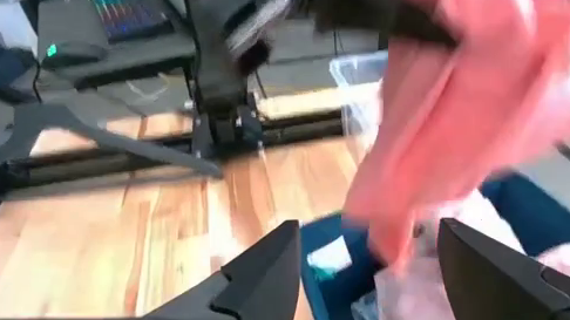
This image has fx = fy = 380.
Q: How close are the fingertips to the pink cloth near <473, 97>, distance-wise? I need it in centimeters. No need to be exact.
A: 13 centimeters
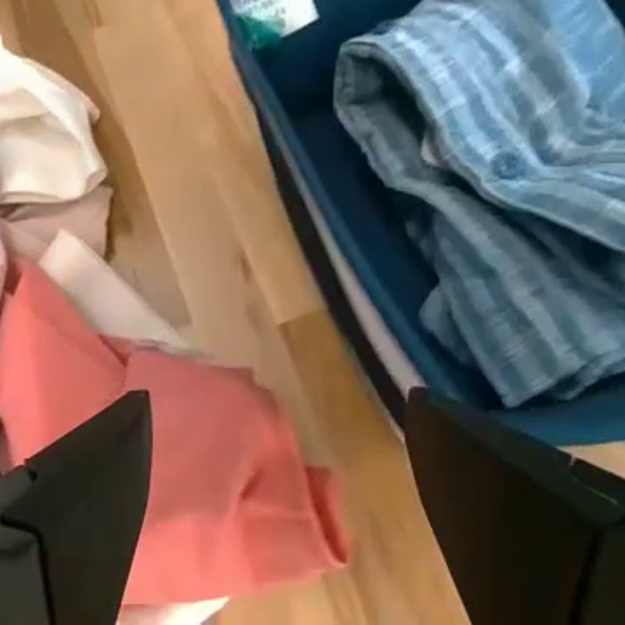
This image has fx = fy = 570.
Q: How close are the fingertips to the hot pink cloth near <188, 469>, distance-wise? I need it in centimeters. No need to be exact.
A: 13 centimeters
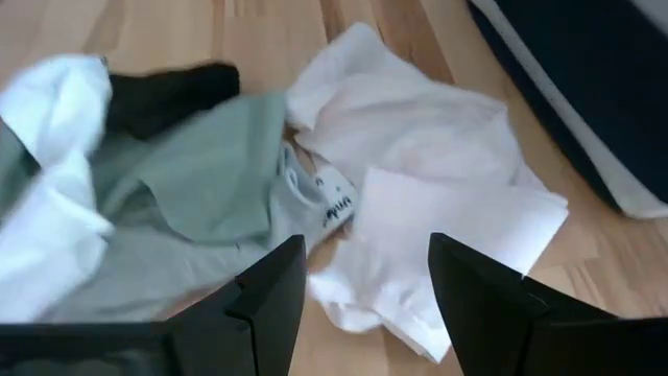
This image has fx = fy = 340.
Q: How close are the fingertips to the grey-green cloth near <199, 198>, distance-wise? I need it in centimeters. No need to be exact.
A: 12 centimeters
